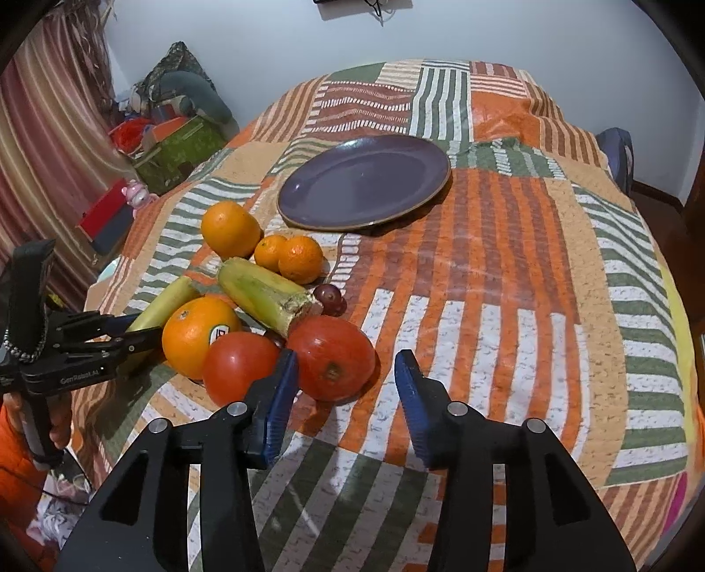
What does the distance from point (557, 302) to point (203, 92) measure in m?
1.732

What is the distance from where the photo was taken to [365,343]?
0.421 feet

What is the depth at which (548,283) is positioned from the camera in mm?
153

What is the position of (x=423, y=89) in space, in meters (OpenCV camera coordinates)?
(0.154, -0.393, 0.405)

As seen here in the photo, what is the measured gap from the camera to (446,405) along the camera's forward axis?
0.241 feet

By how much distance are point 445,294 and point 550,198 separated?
0.548 ft

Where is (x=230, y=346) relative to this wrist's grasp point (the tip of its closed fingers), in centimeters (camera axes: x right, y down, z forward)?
(-6.2, -0.7, 0.7)

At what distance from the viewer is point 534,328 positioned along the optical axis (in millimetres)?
132

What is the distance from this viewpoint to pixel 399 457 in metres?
0.110

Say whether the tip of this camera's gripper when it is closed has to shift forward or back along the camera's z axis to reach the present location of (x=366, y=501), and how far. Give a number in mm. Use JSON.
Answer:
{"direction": "back", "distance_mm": 34}

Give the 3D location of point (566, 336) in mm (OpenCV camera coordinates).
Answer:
(135, 27, 123)

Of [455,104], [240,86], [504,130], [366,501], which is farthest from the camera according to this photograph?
[240,86]

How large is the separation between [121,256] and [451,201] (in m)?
0.506

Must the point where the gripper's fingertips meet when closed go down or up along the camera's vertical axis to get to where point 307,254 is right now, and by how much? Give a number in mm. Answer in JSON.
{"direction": "up", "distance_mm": 64}

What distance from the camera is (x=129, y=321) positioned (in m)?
0.205

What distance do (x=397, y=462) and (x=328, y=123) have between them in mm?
502

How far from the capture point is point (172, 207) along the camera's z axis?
35.8 cm

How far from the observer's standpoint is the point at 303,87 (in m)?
0.468

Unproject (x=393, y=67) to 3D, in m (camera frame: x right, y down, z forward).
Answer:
(0.110, -0.502, 0.447)

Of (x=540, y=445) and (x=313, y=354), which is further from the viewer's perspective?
(x=313, y=354)

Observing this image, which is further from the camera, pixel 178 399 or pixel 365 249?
pixel 365 249

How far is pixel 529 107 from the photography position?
0.288 metres

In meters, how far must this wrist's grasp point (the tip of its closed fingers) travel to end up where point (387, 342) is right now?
0.037

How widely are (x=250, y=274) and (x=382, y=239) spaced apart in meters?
0.110

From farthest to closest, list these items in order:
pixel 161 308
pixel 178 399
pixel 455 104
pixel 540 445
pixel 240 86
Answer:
pixel 240 86
pixel 455 104
pixel 161 308
pixel 178 399
pixel 540 445

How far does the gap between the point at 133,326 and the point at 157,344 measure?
0.104 feet

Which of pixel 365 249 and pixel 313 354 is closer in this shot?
pixel 313 354
